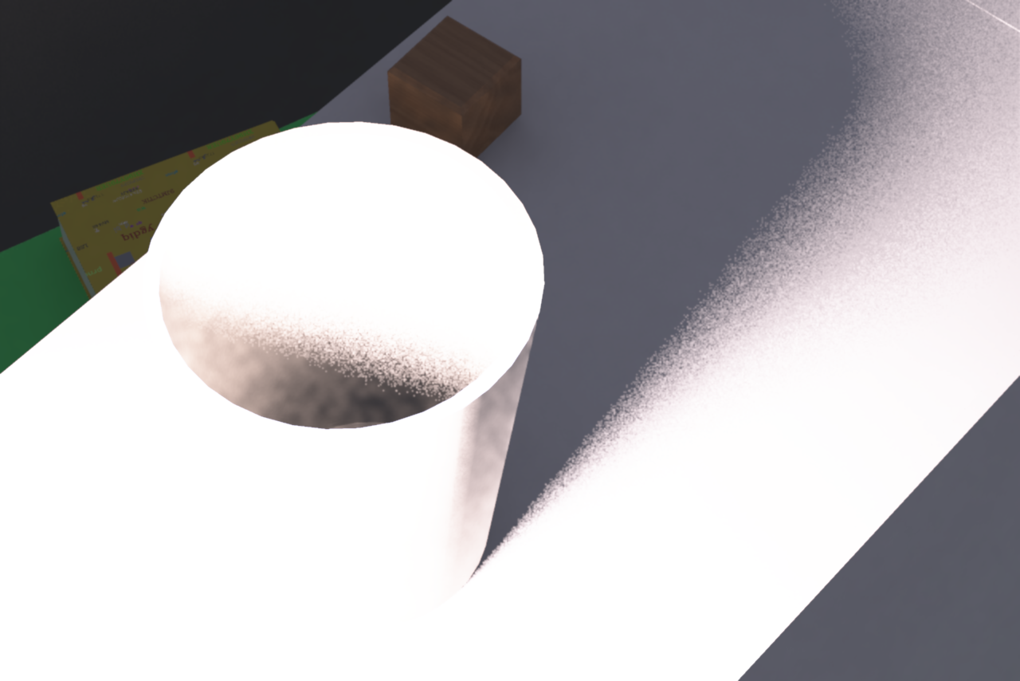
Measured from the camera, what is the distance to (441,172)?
503 mm

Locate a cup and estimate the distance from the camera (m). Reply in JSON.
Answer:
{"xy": [350, 336], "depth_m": 0.545}

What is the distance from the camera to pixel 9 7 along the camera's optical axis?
1694 mm

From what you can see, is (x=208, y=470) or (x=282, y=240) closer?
(x=282, y=240)

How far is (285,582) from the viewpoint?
52.9 centimetres

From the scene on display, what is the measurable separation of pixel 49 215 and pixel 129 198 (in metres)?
0.57

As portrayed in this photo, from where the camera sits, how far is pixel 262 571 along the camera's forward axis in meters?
0.54

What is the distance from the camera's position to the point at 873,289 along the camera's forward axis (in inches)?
23.31

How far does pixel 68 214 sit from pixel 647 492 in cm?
80.1

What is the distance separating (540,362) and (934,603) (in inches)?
5.27

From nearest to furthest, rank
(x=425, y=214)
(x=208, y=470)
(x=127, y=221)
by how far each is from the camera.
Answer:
(x=425, y=214) < (x=208, y=470) < (x=127, y=221)

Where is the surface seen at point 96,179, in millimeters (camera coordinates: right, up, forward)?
(-305, 119, 1869)

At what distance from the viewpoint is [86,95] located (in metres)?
1.80

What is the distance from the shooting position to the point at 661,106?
62.5 centimetres

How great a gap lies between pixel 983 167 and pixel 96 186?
2.568ft

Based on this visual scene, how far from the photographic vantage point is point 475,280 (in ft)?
1.69

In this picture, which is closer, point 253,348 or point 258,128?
point 253,348

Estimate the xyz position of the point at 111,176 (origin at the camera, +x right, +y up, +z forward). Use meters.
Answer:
(-0.295, 0.122, 1.876)
